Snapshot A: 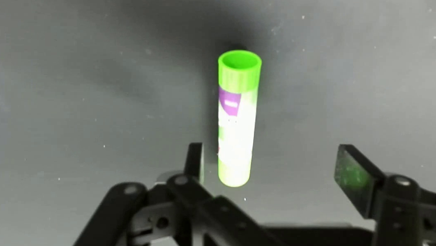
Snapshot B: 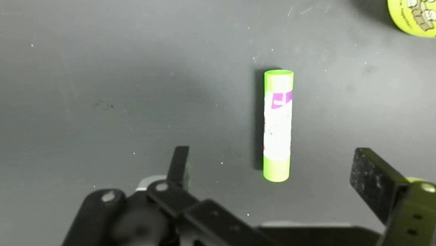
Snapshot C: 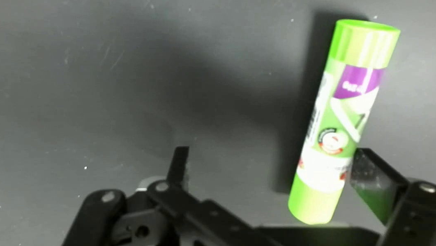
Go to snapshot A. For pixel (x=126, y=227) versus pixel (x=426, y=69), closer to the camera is pixel (x=126, y=227).
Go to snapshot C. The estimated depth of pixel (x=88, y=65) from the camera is 15 centimeters.
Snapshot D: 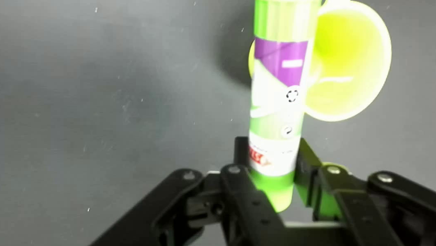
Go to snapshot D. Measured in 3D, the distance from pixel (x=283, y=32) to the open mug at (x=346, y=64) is 17 centimeters.
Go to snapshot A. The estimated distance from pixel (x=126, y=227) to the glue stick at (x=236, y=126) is 11 centimeters.
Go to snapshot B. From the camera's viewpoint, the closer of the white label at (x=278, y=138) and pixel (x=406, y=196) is pixel (x=406, y=196).
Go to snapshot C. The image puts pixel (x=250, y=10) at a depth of 14 centimeters.
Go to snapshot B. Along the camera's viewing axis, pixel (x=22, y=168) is 29 centimeters out.
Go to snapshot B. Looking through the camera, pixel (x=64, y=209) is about 31 centimeters away.
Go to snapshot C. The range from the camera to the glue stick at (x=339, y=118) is 15 centimeters.
